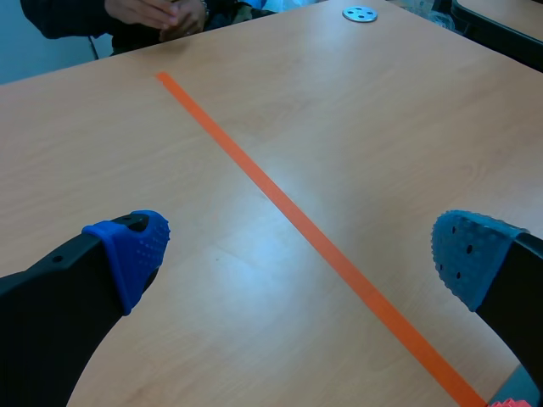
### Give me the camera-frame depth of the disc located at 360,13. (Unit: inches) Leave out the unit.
27.0

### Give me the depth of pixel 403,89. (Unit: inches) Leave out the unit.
20.9

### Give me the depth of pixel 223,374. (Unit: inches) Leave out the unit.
10.8

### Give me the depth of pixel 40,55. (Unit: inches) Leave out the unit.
35.6

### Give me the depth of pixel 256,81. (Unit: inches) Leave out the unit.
20.4

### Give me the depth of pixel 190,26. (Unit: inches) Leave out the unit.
23.5

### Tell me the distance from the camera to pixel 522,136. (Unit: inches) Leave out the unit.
19.1

